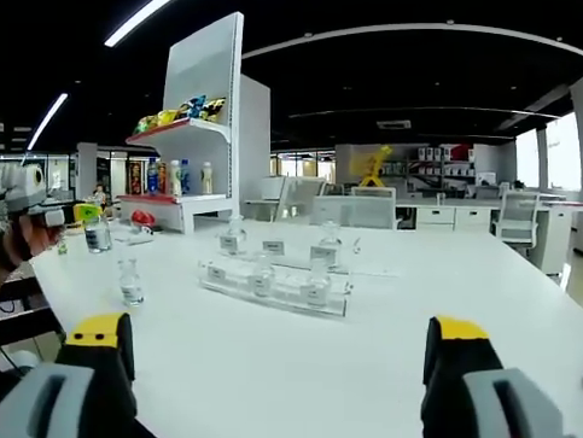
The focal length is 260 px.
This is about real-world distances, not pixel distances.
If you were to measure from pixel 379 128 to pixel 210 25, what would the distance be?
5073mm

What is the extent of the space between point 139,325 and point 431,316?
516 millimetres

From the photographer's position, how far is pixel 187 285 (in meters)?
0.552

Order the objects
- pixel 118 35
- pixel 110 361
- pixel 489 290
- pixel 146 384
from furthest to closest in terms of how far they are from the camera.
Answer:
pixel 118 35
pixel 489 290
pixel 146 384
pixel 110 361

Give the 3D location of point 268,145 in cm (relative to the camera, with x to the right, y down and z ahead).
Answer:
(-35.4, -114.9, 385.4)

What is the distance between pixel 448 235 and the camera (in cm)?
100.5

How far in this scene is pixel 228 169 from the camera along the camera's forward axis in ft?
4.388

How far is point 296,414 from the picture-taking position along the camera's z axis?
0.703ft

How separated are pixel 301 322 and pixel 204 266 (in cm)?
26.9

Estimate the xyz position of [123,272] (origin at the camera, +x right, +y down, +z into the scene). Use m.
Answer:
(-0.324, 0.111, 0.411)

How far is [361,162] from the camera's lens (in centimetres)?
281.0

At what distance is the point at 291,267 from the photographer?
1.642 feet

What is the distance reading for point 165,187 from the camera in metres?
1.291

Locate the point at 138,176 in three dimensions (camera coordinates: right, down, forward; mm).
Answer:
(-962, -251, 1377)

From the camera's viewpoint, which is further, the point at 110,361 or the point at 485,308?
the point at 485,308

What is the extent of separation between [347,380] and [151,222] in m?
1.056

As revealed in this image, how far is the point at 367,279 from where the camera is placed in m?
0.601

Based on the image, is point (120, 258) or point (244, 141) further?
point (244, 141)

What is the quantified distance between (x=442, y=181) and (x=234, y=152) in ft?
17.486

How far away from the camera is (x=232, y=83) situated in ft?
4.180

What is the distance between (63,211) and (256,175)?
3368 mm

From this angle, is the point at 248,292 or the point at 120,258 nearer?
the point at 248,292

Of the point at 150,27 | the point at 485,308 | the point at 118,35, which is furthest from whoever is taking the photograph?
the point at 150,27
